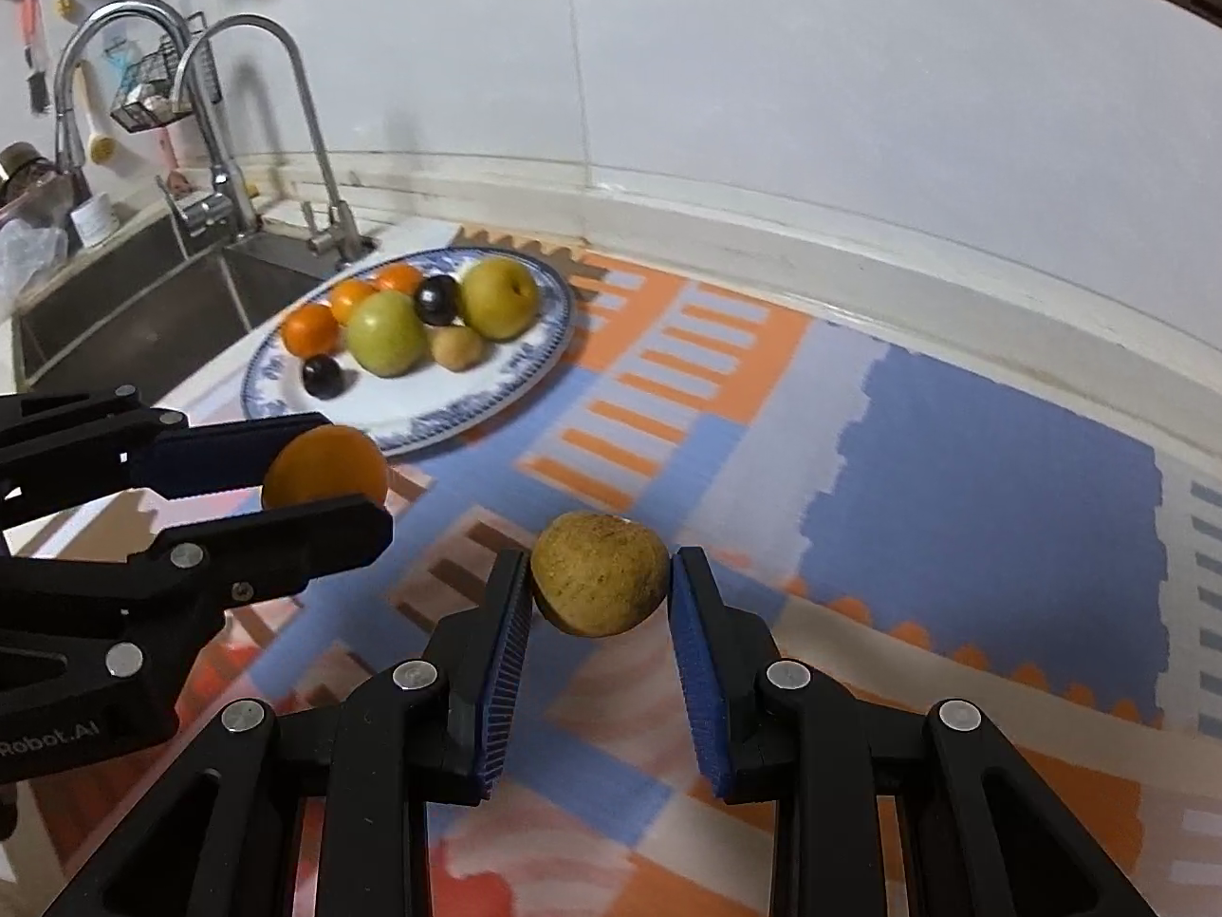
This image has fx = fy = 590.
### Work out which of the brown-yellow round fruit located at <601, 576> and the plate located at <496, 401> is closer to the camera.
The brown-yellow round fruit is closest.

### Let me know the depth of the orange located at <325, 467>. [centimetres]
12.4 centimetres from the camera.

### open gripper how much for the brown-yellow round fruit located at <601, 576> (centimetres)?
I'd say 2.7 centimetres.

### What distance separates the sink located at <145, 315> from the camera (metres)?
The depth is 0.511 metres.

